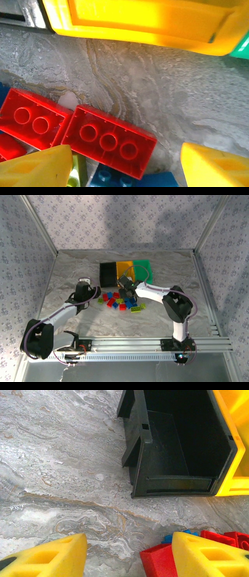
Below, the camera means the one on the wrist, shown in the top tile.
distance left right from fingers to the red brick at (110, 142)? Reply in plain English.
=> 0.012 meters left.
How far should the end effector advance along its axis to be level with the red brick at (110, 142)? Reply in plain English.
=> That'd be 0.019 meters.
